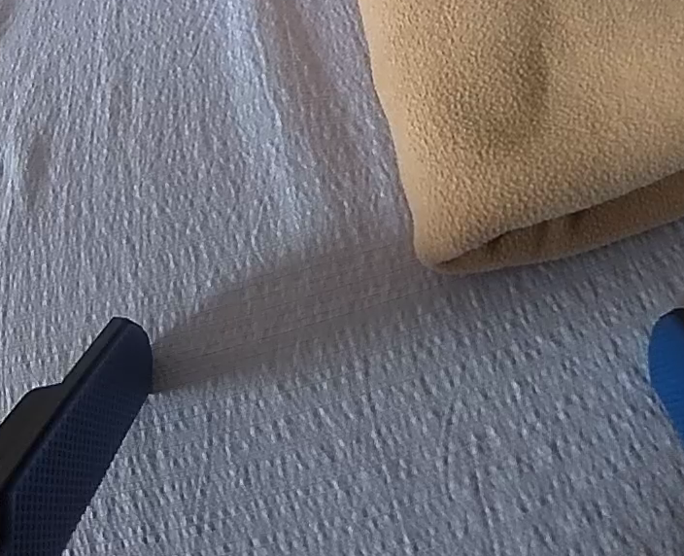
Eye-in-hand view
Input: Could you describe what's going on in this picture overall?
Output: A folded piece of soft, fleecy tan fabric lies at the upper right on a crinkled, pale greyish-lilac cloth. Two dark-tipped blue gripper fingers reach in from the lower left and right edges, with nothing held between them.
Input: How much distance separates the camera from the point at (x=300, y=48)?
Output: 15 cm
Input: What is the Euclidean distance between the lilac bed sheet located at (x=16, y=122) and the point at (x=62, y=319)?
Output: 7 cm
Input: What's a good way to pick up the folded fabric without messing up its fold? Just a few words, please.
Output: Grip all its layers together, gently.
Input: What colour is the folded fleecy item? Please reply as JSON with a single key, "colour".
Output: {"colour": "tan"}
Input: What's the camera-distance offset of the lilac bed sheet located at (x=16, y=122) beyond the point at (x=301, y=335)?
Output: 3 cm
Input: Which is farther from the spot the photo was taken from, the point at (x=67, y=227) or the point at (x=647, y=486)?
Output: The point at (x=67, y=227)
